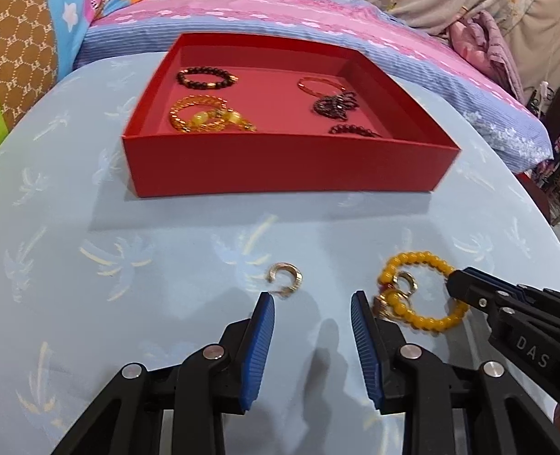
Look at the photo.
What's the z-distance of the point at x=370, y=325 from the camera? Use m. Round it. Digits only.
0.09

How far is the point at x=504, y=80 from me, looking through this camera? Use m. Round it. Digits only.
0.72

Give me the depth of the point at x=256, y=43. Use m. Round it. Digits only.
0.30

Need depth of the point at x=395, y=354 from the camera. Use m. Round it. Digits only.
0.07

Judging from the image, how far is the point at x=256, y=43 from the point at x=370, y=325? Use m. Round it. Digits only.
0.34

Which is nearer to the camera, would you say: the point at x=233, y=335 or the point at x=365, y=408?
point at x=233, y=335

